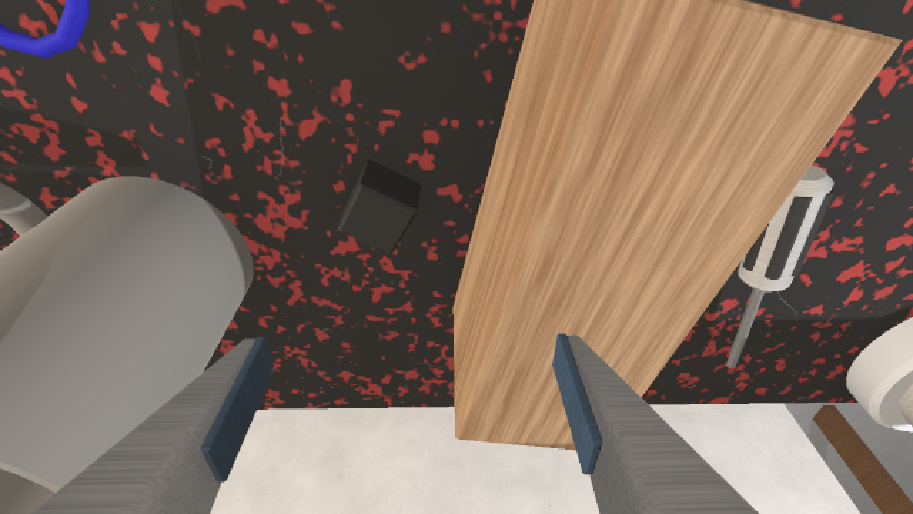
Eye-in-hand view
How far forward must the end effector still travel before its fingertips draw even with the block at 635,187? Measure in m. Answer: 0.015 m
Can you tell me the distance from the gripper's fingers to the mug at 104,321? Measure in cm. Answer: 9.2 cm
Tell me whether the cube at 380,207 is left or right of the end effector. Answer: left
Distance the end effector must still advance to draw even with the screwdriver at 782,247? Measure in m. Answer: 0.069 m
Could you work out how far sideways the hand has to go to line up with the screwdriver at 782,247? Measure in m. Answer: right by 0.138 m
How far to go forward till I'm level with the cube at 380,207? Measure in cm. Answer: 6.7 cm
